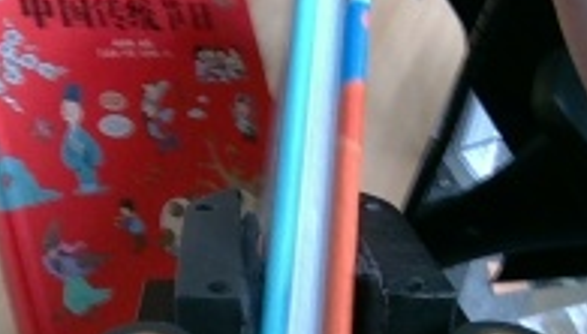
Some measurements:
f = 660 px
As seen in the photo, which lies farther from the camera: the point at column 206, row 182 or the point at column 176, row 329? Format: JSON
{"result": "point at column 206, row 182"}

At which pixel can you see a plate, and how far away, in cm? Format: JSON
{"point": null, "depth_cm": null}

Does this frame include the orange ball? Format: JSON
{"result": false}

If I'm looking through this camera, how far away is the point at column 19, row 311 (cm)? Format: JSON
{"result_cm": 25}

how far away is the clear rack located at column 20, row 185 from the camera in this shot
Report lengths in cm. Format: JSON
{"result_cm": null}

